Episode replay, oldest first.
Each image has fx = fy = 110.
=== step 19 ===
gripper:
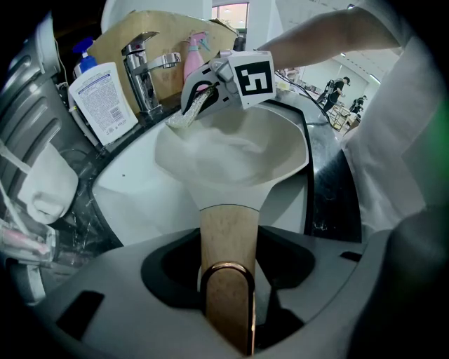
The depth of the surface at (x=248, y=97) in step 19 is 15 cm.
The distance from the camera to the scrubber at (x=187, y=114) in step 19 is 20 cm.
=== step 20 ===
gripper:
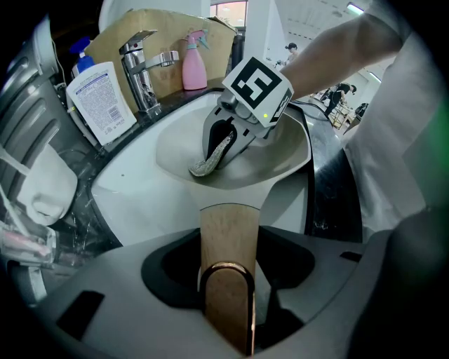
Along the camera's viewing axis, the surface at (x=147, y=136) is 19 cm out.
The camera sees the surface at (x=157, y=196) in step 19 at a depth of 16 cm.
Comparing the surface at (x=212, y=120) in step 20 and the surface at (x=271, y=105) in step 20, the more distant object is the surface at (x=212, y=120) in step 20.
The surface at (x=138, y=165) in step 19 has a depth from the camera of 19 cm.
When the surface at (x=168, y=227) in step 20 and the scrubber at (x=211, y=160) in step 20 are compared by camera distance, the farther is the scrubber at (x=211, y=160) in step 20.
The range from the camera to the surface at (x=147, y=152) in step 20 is 20 cm.
